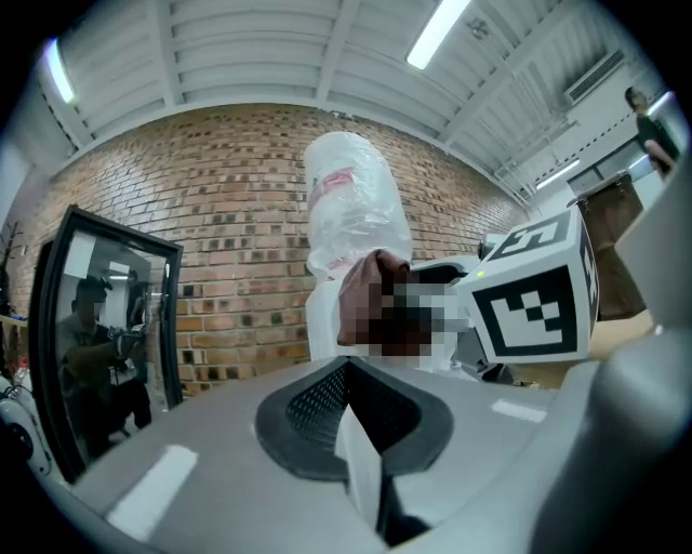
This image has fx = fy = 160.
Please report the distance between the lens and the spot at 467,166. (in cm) 167.0
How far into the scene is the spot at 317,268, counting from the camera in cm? 29.5
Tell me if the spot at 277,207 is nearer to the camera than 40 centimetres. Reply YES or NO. NO
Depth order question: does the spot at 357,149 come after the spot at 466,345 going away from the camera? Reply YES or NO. YES
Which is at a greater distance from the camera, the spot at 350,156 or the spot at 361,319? spot at 350,156
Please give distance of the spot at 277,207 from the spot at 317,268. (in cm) 53.3
